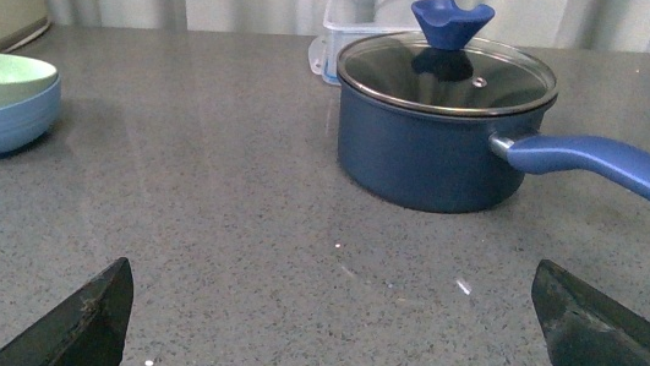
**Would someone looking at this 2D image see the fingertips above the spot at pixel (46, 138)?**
No.

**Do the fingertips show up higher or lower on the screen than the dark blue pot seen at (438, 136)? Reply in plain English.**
In the image, the fingertips appear lower than the dark blue pot seen at (438, 136).

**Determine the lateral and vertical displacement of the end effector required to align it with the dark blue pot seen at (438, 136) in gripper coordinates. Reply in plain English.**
The gripper should go 9.9 cm to the right and 8.4 cm down.

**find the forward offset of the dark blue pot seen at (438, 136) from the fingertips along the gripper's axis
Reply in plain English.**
Looks like 22.6 cm.

